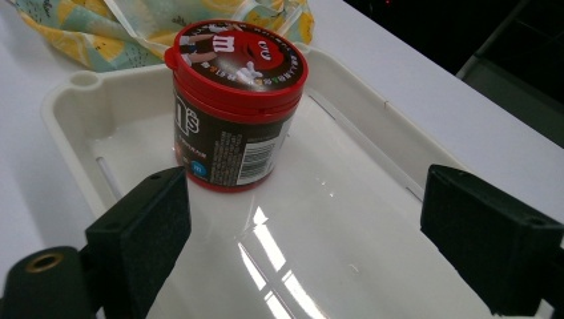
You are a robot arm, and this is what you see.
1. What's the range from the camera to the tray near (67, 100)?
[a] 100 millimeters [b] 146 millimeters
b
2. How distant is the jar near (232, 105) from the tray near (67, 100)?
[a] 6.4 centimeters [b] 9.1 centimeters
b
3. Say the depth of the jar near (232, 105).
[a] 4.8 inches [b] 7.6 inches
a
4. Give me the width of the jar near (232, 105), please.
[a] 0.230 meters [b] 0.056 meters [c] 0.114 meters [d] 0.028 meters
b
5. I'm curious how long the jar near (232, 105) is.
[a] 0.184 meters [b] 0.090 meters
b
